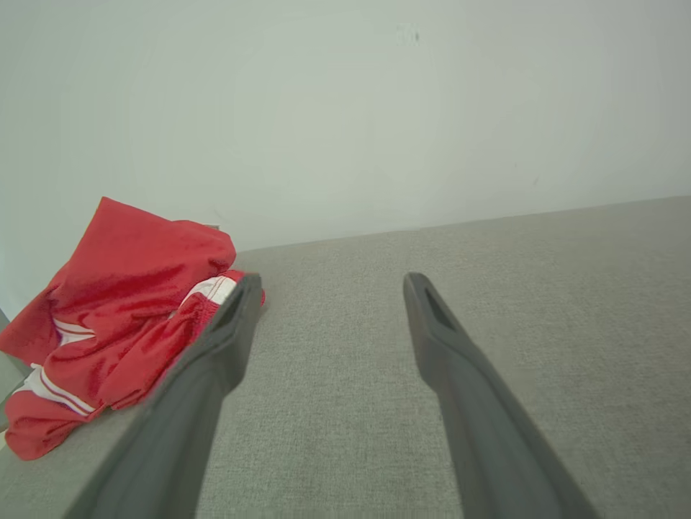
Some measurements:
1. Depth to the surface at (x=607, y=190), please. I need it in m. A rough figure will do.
0.62 m
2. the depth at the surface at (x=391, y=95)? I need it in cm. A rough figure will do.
58 cm
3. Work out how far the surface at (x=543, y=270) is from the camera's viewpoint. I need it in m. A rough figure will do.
0.34 m
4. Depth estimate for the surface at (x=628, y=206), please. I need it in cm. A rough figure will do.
44 cm
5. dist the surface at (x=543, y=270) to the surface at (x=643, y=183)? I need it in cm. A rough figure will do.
45 cm
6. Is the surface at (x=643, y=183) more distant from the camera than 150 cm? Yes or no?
no
